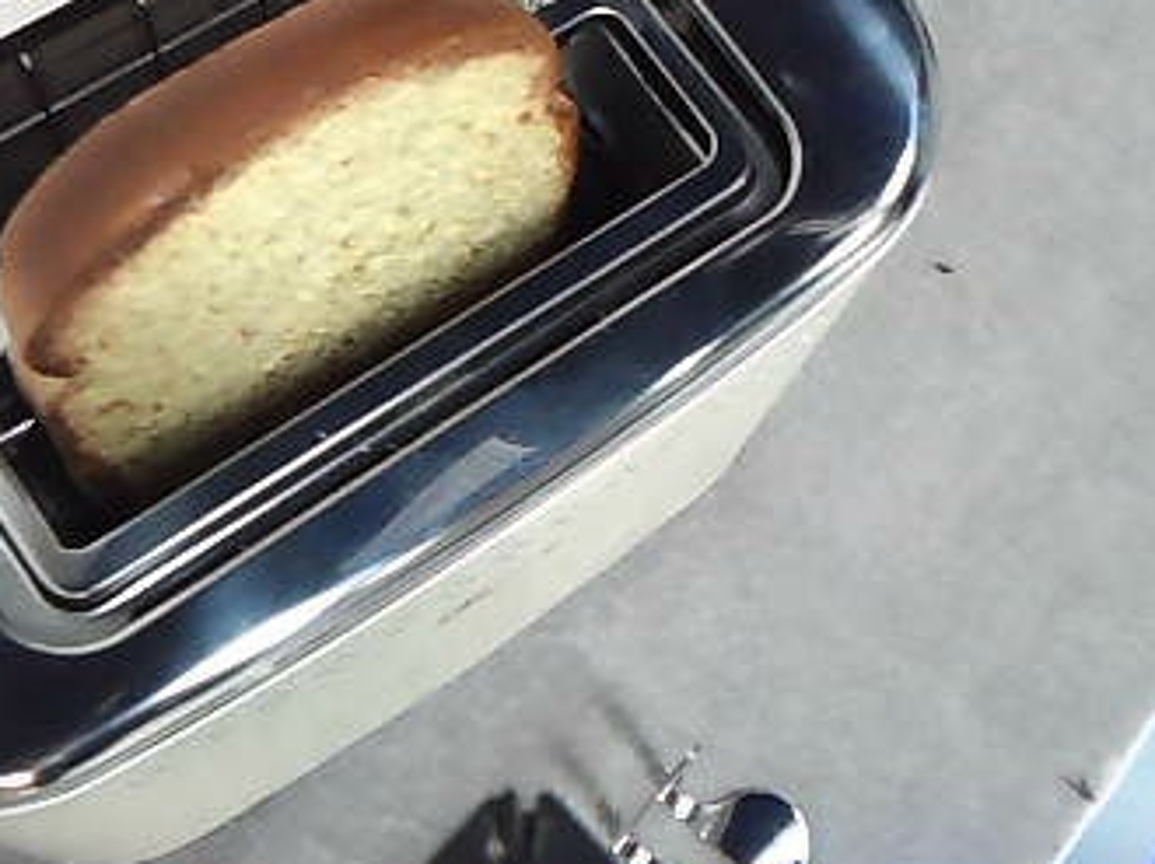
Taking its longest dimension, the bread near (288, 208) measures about 0.100 m.
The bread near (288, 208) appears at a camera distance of 0.249 m.
